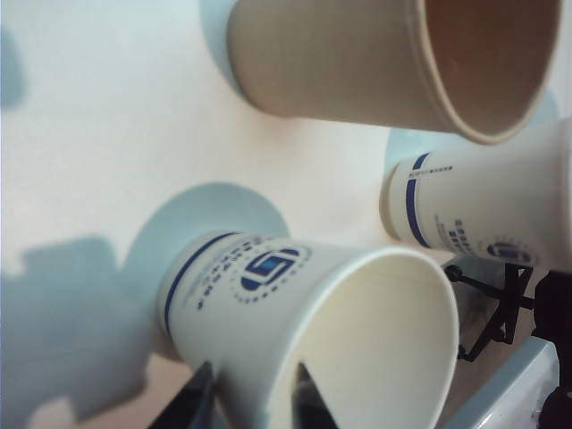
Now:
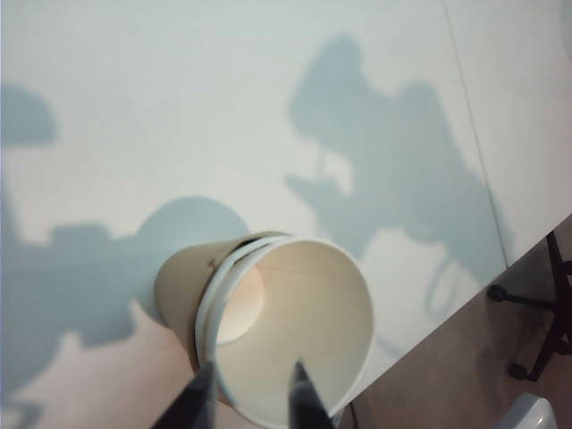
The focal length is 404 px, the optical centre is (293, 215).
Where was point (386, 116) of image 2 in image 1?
out of view
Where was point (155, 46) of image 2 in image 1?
out of view
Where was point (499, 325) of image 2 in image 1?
hidden
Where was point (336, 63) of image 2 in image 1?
out of view
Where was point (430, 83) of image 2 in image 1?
out of view
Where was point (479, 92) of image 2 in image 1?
out of view
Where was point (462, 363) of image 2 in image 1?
hidden
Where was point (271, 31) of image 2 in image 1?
out of view
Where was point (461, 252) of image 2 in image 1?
hidden
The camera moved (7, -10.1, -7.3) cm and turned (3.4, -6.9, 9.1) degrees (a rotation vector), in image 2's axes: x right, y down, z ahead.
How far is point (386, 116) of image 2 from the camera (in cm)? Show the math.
In image 1: out of view, so can't triangulate
Estimated depth: about 33.7 cm
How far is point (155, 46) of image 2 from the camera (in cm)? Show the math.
In image 1: out of view, so can't triangulate
Estimated depth: about 23.6 cm
